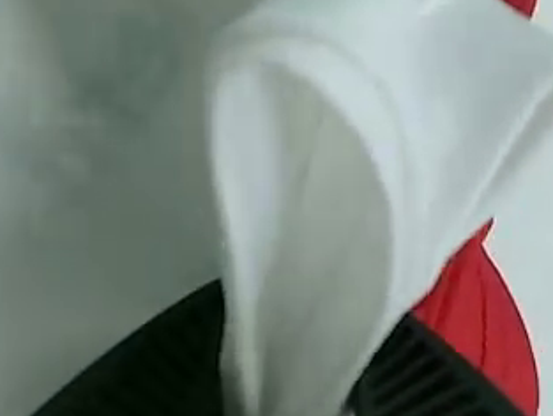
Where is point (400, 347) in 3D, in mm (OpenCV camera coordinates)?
(15, 17, 96)

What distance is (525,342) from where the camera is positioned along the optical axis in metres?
0.175

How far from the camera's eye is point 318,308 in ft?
0.352

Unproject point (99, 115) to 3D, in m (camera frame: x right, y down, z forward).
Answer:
(-0.037, -0.019, 0.168)

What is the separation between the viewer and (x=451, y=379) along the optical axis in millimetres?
89

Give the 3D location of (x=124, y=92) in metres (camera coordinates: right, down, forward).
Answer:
(-0.031, -0.024, 0.166)

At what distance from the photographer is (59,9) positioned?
0.167m

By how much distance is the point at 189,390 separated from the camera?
0.091m

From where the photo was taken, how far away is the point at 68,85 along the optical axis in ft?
0.550

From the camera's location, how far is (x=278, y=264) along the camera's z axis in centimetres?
10.9

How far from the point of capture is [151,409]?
0.286ft

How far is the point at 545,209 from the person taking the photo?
247 millimetres
